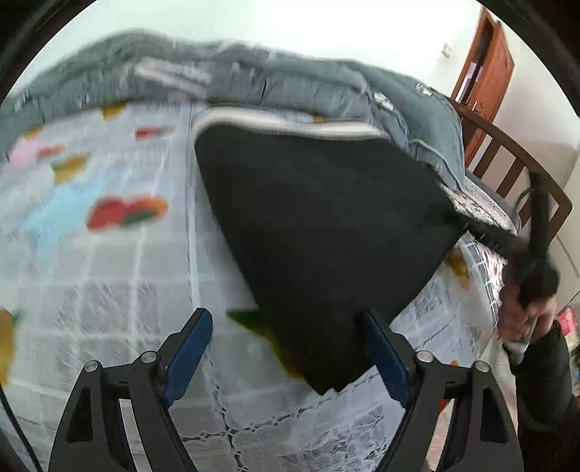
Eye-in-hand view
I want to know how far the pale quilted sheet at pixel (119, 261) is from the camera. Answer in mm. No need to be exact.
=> 125 millimeters
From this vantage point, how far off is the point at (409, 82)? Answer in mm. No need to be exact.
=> 514 millimeters
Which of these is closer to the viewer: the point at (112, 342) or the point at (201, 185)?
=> The point at (112, 342)
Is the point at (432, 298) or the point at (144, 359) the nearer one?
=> The point at (144, 359)
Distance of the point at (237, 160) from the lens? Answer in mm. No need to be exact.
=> 177 millimeters
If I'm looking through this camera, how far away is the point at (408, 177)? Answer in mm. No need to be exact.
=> 235 millimeters
